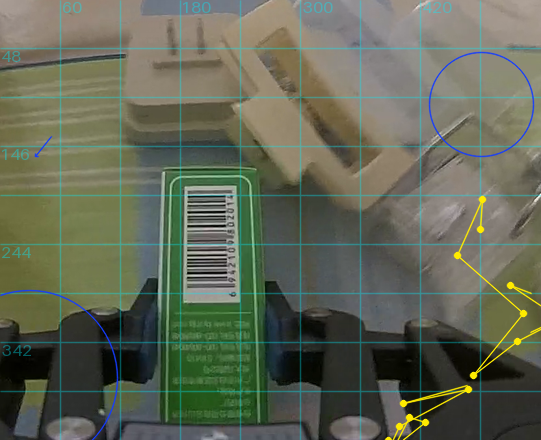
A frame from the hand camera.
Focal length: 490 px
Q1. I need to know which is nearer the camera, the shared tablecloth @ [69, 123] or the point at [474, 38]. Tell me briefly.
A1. The shared tablecloth @ [69, 123] is in front.

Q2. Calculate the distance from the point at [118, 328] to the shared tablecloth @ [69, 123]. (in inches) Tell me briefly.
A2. 5.7 in or so.

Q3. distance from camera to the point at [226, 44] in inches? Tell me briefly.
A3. Close to 6.7 in.

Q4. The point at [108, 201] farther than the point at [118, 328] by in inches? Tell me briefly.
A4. Roughly 3.8 in.

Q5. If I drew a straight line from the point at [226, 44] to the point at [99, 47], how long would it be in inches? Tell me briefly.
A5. About 3.9 in apart.

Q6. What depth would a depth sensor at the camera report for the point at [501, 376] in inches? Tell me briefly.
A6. The camera is 3.2 in from the point at [501, 376].

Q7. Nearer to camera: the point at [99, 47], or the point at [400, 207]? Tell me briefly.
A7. The nearer one is the point at [400, 207].

